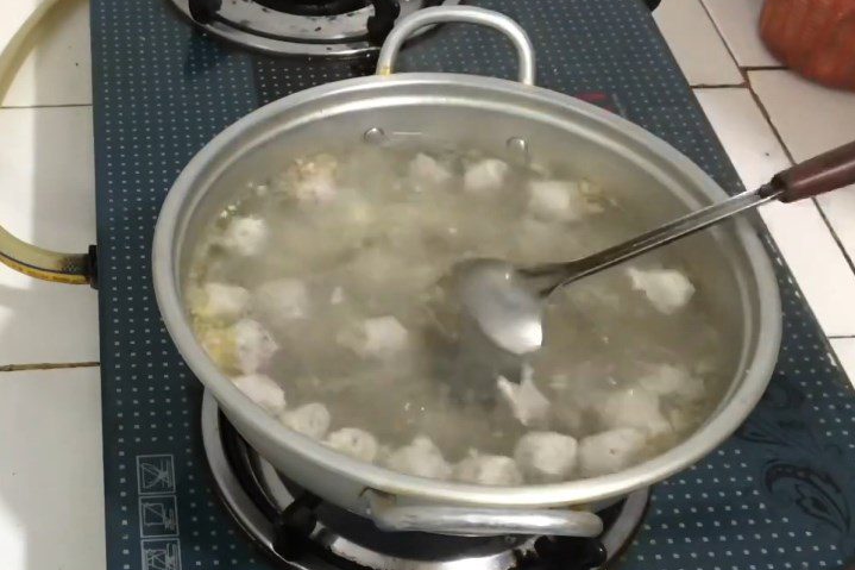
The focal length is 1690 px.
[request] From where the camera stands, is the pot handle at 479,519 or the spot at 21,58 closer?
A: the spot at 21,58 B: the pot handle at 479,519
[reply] B
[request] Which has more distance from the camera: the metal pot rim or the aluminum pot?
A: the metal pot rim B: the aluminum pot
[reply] B
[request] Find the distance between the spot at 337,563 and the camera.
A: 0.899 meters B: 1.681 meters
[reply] A
